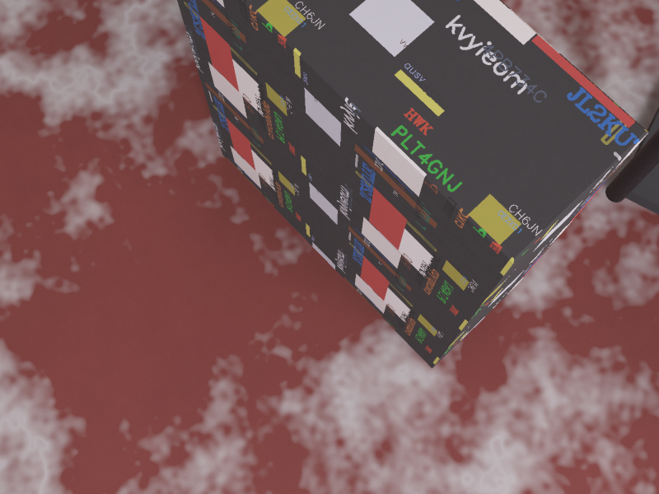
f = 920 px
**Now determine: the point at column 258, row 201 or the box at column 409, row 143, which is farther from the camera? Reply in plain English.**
The point at column 258, row 201 is deeper.

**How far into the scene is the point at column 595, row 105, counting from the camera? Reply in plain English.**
Maybe 28.0 centimetres.

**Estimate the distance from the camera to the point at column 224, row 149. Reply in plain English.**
48.8 centimetres.

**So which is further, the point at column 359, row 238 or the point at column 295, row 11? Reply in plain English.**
The point at column 359, row 238 is farther.

